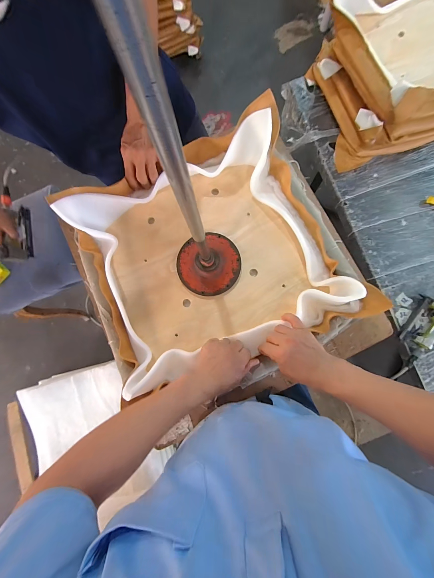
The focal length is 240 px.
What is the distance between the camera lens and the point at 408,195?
35.46 inches

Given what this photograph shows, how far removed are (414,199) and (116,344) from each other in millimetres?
1108

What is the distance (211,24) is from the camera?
202.0cm

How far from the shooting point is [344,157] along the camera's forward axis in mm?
917

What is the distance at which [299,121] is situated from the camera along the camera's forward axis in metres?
0.983

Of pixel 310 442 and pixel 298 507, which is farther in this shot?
pixel 310 442

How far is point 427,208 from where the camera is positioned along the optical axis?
876 mm

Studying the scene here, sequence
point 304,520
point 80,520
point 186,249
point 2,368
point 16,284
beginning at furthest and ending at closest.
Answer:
1. point 2,368
2. point 16,284
3. point 186,249
4. point 80,520
5. point 304,520

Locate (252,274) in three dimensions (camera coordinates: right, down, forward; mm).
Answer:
(82, -35, 564)

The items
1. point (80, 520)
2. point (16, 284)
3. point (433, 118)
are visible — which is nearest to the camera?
point (80, 520)

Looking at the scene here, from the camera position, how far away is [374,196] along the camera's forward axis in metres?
0.906

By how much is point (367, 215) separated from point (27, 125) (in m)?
1.017

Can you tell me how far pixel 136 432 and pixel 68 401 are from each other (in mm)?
1073

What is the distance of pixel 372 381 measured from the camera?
377 mm

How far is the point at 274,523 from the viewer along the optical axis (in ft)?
0.615

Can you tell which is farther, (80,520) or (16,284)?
(16,284)

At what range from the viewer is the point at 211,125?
1711 millimetres

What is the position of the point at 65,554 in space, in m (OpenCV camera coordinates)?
(-0.140, 0.245, 0.226)

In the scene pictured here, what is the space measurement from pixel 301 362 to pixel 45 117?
648 millimetres

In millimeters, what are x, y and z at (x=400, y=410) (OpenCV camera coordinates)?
(255, 169, 338)

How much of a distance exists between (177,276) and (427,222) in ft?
2.987

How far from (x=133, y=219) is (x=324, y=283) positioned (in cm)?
46.9

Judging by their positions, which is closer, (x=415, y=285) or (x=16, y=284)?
(x=415, y=285)
